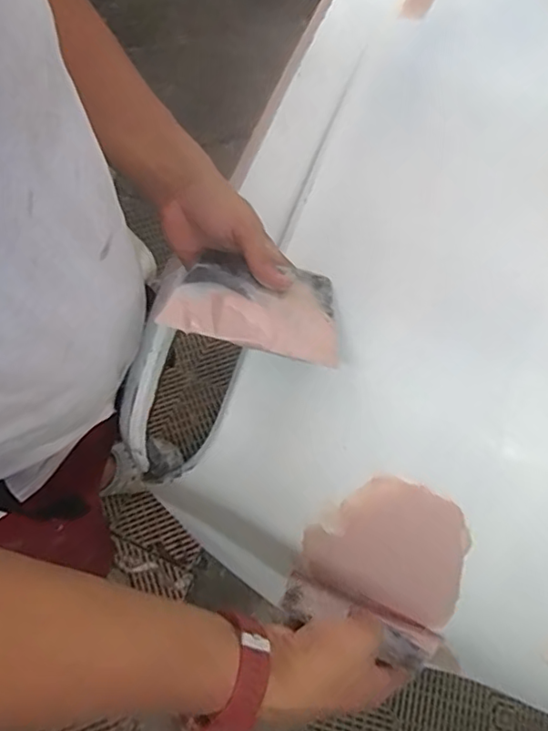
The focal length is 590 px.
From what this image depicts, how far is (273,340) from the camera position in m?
0.463

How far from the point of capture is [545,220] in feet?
1.559

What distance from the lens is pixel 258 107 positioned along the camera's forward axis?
67.54 inches

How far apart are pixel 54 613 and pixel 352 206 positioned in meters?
0.404

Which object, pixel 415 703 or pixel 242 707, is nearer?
pixel 242 707

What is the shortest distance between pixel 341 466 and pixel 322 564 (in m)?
0.102

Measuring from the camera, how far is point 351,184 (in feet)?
1.781

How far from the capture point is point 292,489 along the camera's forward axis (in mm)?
529

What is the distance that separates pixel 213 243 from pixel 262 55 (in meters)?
1.501

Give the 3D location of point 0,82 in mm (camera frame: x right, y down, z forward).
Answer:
(-131, -136, 266)

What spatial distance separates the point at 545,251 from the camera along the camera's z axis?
0.477 m

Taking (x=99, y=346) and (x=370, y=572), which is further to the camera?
(x=370, y=572)

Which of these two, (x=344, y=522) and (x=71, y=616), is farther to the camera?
(x=344, y=522)

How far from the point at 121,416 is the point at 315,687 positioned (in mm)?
313

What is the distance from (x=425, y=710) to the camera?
129.8 centimetres

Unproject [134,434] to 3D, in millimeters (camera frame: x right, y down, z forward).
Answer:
(-144, 69, 604)

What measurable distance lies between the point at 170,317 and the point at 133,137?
0.522 feet

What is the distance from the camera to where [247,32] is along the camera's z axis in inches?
69.19

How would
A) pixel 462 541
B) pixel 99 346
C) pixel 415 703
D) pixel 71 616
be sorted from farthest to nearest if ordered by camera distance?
pixel 415 703 > pixel 462 541 > pixel 99 346 > pixel 71 616

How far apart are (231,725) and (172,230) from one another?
37.3 centimetres

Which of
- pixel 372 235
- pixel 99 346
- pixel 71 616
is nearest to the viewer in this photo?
pixel 71 616

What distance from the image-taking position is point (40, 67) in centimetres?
29.1

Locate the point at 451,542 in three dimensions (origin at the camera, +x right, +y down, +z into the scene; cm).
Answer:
(14.1, 13.9, 48.6)
